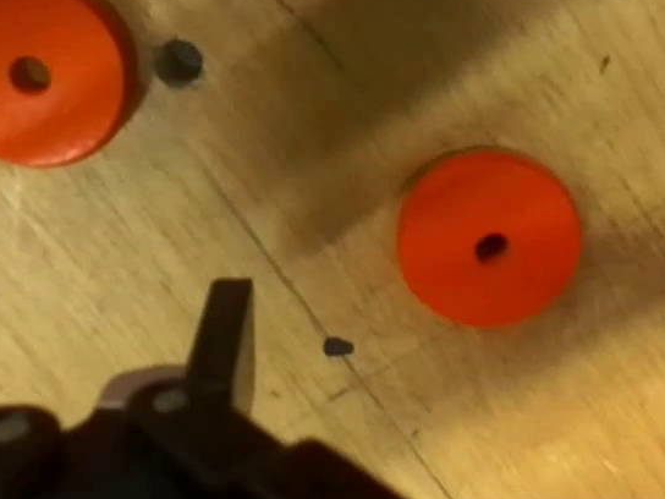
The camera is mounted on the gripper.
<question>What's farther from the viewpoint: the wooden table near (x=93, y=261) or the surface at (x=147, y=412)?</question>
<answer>The wooden table near (x=93, y=261)</answer>
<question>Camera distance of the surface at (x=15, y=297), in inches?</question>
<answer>7.5 in</answer>
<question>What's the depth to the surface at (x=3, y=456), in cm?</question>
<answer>10.3 cm</answer>
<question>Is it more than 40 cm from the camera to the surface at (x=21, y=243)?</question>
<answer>No</answer>
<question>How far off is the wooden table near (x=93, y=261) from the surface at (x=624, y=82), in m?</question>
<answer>0.114 m</answer>
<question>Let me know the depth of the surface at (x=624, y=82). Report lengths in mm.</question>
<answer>176 mm</answer>
